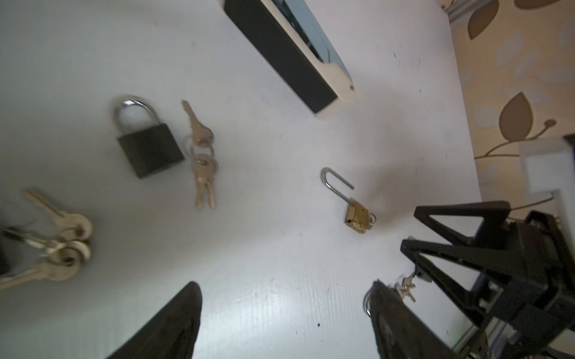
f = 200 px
Which side should I shove the key located at x=72, y=223 from, left or right, so it slides out of the frame across the closer side edge?
right

Someone behind the camera is looking at the brass padlock located at x=360, y=220. Which way should they turn their head to see the key located at x=72, y=223, right or left?
left

If the goal is to get the black padlock located at x=150, y=147 nearer the photo's vertical midline, should I tap its right or left side?
left

Seen from the camera, in which direction would pushing the black padlock located at x=150, y=147 sideways never bring it nearer to the brass padlock located at x=360, y=220: right or left?
left

Would the key located at x=72, y=223 need a longer hook than the brass padlock located at x=360, y=220 to pull it in to the camera?
no

